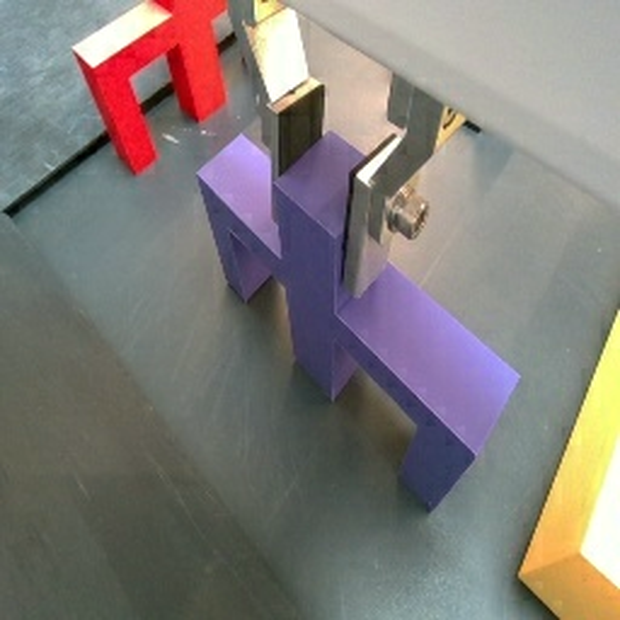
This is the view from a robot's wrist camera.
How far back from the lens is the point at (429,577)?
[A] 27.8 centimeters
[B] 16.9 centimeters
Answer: [B] 16.9 centimeters
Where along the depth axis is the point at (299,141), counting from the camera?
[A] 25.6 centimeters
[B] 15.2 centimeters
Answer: [B] 15.2 centimeters
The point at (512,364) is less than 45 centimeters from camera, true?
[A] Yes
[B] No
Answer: [A] Yes
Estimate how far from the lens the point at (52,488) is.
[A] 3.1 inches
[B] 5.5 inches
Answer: [B] 5.5 inches
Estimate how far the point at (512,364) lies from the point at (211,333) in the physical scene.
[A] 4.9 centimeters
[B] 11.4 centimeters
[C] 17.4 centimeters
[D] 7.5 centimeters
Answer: [C] 17.4 centimeters
